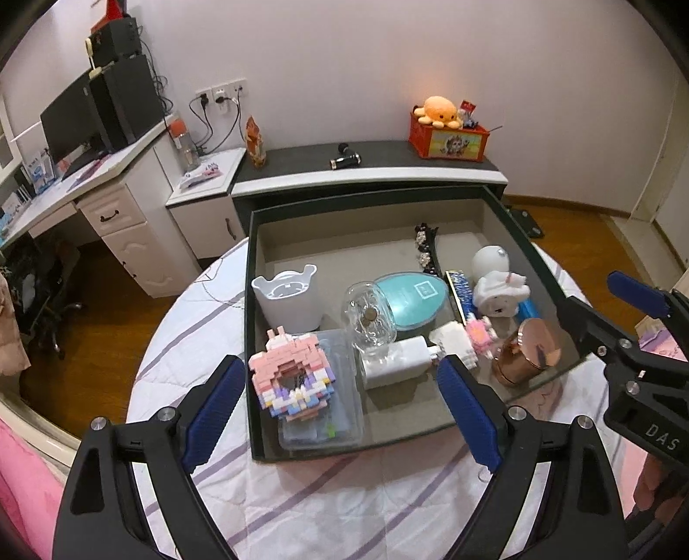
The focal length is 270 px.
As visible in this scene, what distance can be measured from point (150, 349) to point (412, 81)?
1.33 meters

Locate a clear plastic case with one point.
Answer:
(341,429)

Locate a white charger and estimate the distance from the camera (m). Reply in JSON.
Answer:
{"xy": [397, 363], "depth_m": 0.181}

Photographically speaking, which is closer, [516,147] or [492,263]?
[492,263]

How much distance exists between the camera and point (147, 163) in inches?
29.81

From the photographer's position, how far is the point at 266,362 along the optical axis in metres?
0.17

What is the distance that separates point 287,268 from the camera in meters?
0.29

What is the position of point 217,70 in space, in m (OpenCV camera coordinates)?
(-0.542, -0.917, 0.801)

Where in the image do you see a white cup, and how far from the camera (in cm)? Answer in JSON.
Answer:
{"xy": [289, 298], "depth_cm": 20.6}

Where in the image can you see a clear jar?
(369,320)

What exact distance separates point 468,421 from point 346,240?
0.824ft

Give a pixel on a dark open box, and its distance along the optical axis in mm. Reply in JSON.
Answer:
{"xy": [253, 271], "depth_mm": 231}

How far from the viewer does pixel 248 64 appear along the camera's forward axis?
0.82m

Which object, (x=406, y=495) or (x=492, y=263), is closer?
(x=406, y=495)

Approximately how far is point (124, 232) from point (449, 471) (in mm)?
1188

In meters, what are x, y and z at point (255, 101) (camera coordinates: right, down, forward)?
(-0.393, -0.802, 0.962)

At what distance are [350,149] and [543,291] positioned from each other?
39.89 inches

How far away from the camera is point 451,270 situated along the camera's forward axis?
280mm

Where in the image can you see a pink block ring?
(293, 381)

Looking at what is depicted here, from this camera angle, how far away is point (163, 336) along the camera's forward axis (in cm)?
23.9

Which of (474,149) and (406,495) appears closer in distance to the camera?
(406,495)

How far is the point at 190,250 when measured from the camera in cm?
112.2

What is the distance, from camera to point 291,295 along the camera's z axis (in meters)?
0.21
